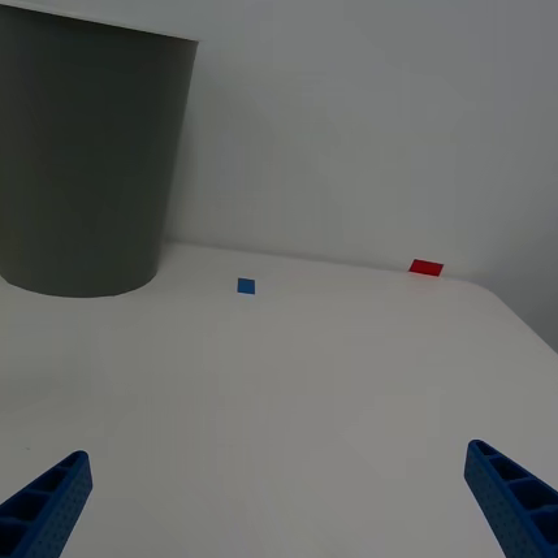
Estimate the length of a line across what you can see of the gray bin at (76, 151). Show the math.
Actual size ≈ 22.6 cm
Edge pixels: (35, 290), (83, 21)
Apparent size = sqrt((83 - 35)^2 + (290 - 21)^2) = 273 px
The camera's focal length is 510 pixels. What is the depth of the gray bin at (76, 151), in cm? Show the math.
Distance = focal length * actual size / apparent size = 510 * 22.6 / 273 = 42.2 cm
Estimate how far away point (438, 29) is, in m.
0.544
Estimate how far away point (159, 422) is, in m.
0.336
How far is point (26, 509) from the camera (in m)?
0.120
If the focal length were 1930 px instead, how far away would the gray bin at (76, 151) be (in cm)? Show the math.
Distance = focal length * actual size / apparent size = 1930 * 22.6 / 273 = 159.8 cm
